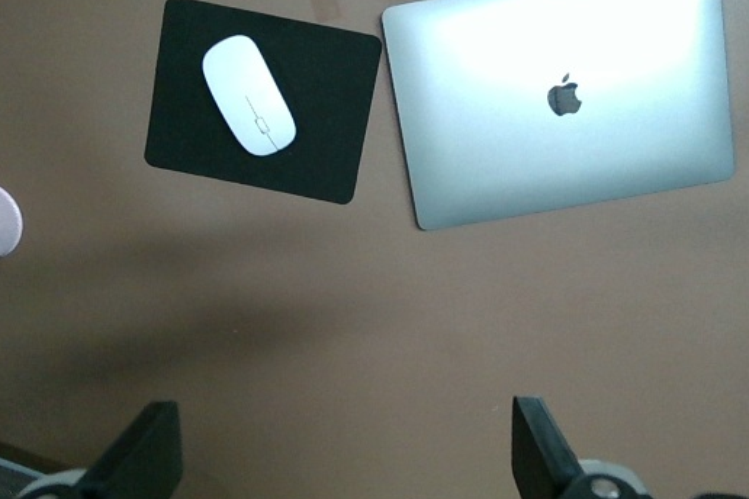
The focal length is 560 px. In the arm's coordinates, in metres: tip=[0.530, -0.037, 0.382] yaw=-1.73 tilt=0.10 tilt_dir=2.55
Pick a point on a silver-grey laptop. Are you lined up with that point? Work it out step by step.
Silver-grey laptop: at (565, 90)
Where the gripper would land: (391, 190)
Error right in the picture ~ 0.162 m
Error up in the picture ~ 0.092 m
Picture right, in the arm's axes = (cos(yaw), sin(yaw)) = (cos(-1.73), sin(-1.73)) = (-0.159, -0.987)
Picture up, in the arm's axes = (-sin(yaw), cos(yaw)) = (0.987, -0.159)
Move = error right * picture right + error up * picture up = 0.162 * (-0.159, -0.987) + 0.092 * (0.987, -0.159) = (0.065, -0.175) m
Target = tip + move = (0.530, -0.037) + (0.065, -0.175) = (0.595, -0.212) m
Length of the move = sqrt(0.065**2 + (-0.175)**2) = 0.187 m
Lined up (within 0.02 m)? 0.187 >= 0.02, so no
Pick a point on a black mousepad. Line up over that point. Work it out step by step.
Black mousepad: at (324, 66)
Where the gripper would land: (391, 190)
Error right in the picture ~ -0.061 m
Error up in the picture ~ 0.120 m
Picture right, in the arm's axes = (cos(yaw), sin(yaw)) = (cos(-1.73), sin(-1.73)) = (-0.159, -0.987)
Picture up, in the arm's axes = (-sin(yaw), cos(yaw)) = (0.987, -0.159)
Move = error right * picture right + error up * picture up = -0.061 * (-0.159, -0.987) + 0.120 * (0.987, -0.159) = (0.128, 0.041) m
Target = tip + move = (0.530, -0.037) + (0.128, 0.041) = (0.658, 0.004) m
Length of the move = sqrt(0.128**2 + 0.041**2) = 0.134 m
Lined up to begin with (within 0.02 m)? 0.134 >= 0.02, so no
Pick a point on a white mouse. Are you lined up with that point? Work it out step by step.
White mouse: at (253, 106)
Where the gripper would land: (391, 190)
Error right in the picture ~ -0.124 m
Error up in the picture ~ 0.083 m
Picture right, in the arm's axes = (cos(yaw), sin(yaw)) = (cos(-1.73), sin(-1.73)) = (-0.159, -0.987)
Picture up, in the arm's axes = (-sin(yaw), cos(yaw)) = (0.987, -0.159)
Move = error right * picture right + error up * picture up = -0.124 * (-0.159, -0.987) + 0.083 * (0.987, -0.159) = (0.102, 0.109) m
Target = tip + move = (0.530, -0.037) + (0.102, 0.109) = (0.632, 0.072) m
Length of the move = sqrt(0.102**2 + 0.109**2) = 0.149 m
Lined up (within 0.02 m)? 0.149 >= 0.02, so no
